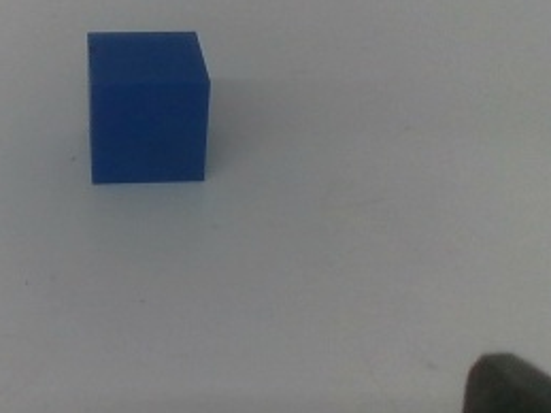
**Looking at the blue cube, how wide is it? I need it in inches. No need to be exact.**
2 in

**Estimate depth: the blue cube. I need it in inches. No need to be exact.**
16 in.

